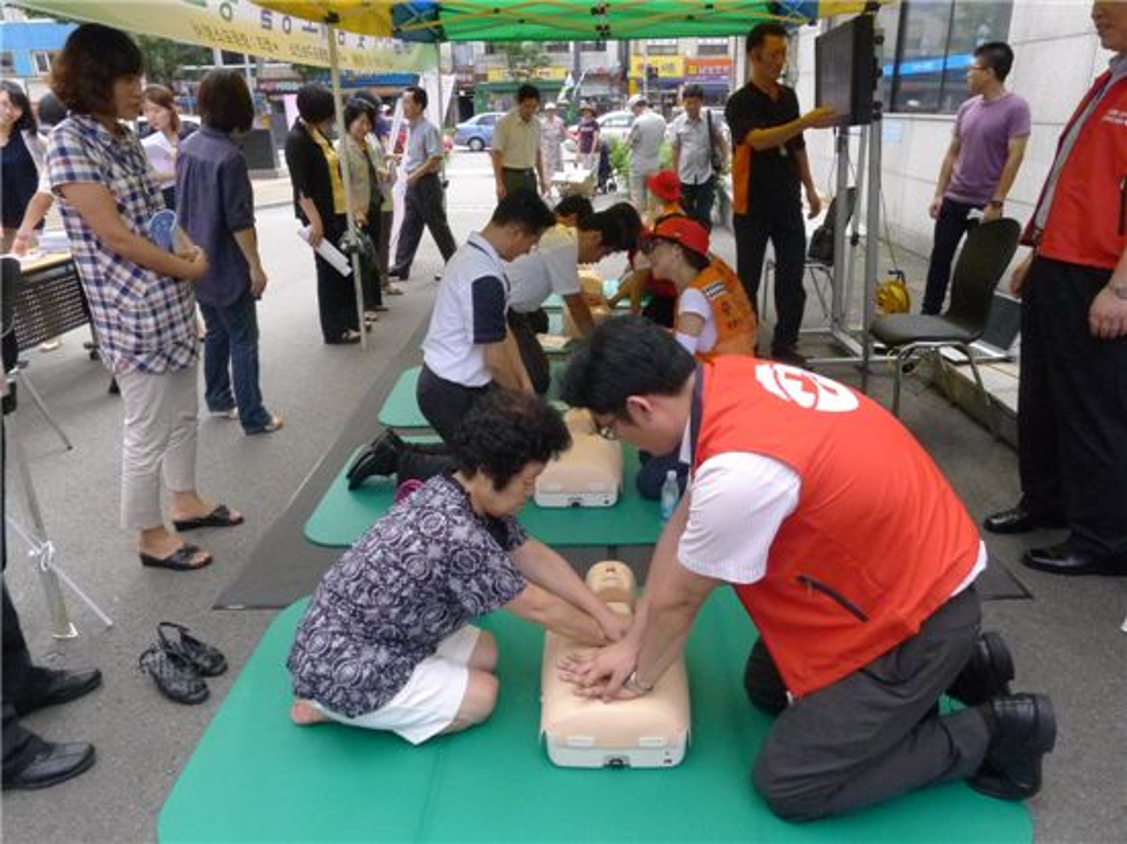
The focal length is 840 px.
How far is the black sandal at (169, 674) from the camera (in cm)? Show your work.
Opposite edges: (144, 650), (200, 703)
True size ≈ 20.2 cm
Size in the image = sqrt((200 - 144)^2 + (703 - 650)^2) = 77 px
Depth = focal length * true size / size in the image = 840 * 20.2 / 77 = 220.4 cm
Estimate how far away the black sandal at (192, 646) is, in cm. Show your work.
Opposite edges: (157, 624), (224, 672)
True size ≈ 22.2 cm
Size in the image = sqrt((224 - 157)^2 + (672 - 624)^2) = 82 px
Depth = focal length * true size / size in the image = 840 * 22.2 / 82 = 227.4 cm
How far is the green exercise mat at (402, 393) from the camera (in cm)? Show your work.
Opposite edges: (412, 367), (411, 428)
True size ≈ 31.2 cm
Size in the image = sqrt((412 - 411)^2 + (428 - 367)^2) = 61 px
Depth = focal length * true size / size in the image = 840 * 31.2 / 61 = 429.6 cm
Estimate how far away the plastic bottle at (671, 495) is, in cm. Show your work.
Opposite edges: (671, 469), (668, 520)
True size ≈ 18.6 cm
Size in the image = sqrt((671 - 668)^2 + (520 - 469)^2) = 51 px
Depth = focal length * true size / size in the image = 840 * 18.6 / 51 = 306.4 cm
